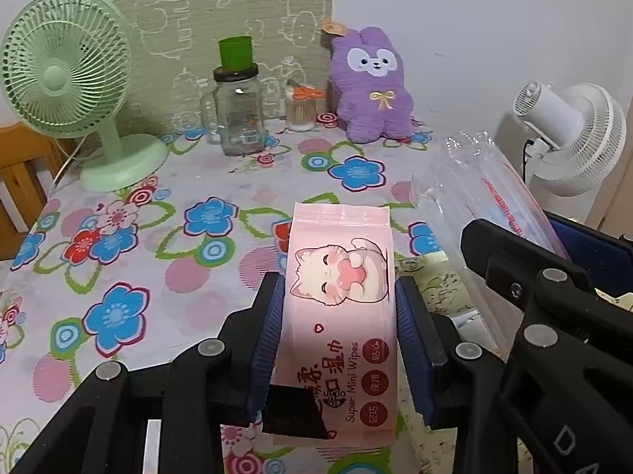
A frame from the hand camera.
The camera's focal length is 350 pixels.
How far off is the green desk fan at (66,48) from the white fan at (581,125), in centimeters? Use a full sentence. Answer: The estimated distance from the green desk fan at (66,48) to the white fan at (581,125) is 94.7 cm.
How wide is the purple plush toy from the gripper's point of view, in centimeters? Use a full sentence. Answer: The purple plush toy is roughly 11.8 cm across.
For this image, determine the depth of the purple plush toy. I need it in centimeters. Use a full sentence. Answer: The camera is separated from the purple plush toy by 57.1 cm.
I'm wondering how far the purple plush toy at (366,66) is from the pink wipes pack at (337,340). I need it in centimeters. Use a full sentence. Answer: Between the pink wipes pack at (337,340) and the purple plush toy at (366,66), the distance is 53.8 cm.
